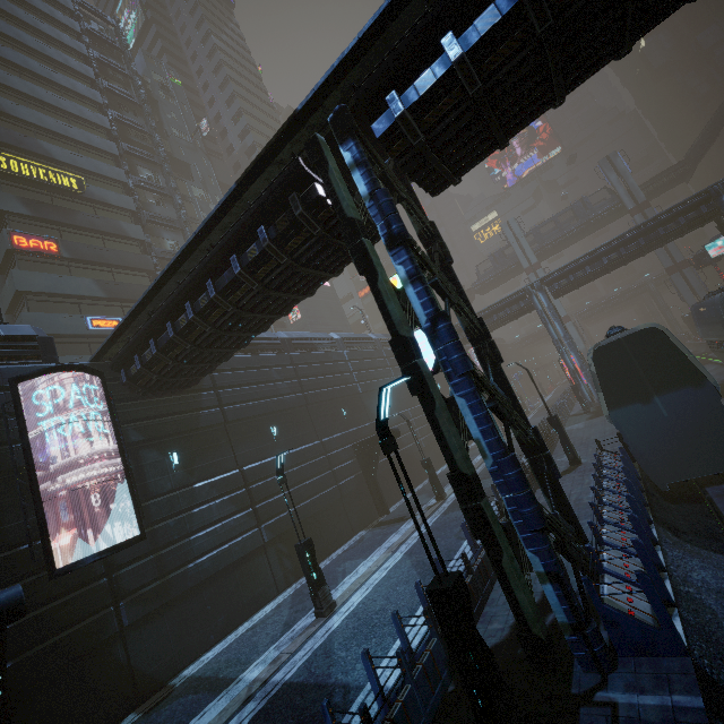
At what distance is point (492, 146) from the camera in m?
8.70

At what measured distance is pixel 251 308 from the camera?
11922 millimetres

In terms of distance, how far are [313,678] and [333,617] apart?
3.07 meters

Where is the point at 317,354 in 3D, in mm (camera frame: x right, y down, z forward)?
(-3196, -526, 25891)

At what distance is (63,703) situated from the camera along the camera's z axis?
10.4 m

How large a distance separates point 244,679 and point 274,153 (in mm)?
14373

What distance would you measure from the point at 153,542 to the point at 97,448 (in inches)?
160

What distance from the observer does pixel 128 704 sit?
37.2 feet

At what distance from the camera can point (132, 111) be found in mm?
40594

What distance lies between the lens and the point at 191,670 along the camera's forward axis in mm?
12477

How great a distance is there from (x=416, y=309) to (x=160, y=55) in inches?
2822

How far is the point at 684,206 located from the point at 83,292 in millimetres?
44051

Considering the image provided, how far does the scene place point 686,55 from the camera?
246 ft

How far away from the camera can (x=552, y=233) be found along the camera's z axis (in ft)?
176

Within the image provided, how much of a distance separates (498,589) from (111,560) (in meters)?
12.5

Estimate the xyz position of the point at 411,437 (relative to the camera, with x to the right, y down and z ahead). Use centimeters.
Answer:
(419, 641, 3083)

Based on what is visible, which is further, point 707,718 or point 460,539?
point 460,539

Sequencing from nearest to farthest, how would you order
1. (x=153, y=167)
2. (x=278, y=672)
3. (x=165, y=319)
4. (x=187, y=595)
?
(x=278, y=672) → (x=165, y=319) → (x=187, y=595) → (x=153, y=167)

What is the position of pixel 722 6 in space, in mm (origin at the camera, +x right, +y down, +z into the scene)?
(61181, -60412, 61469)

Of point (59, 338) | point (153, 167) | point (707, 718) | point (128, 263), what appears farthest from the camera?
point (153, 167)

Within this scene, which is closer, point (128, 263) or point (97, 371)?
point (97, 371)

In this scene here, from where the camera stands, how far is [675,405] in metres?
11.1

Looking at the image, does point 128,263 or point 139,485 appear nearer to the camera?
point 139,485
